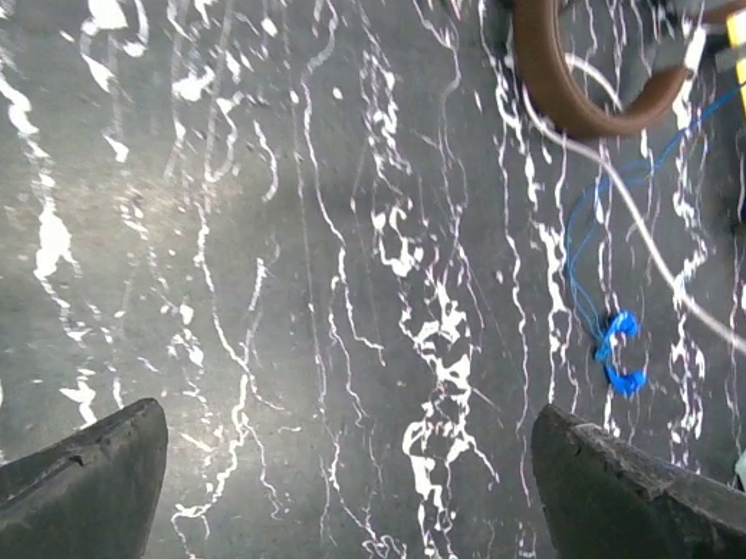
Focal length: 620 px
- remaining fingertip advance to the padded headband located at (581, 119)?
- Around 28.9 centimetres
- So is the padded headband located at (581, 119) left of the fingers, or right of them?
- Right
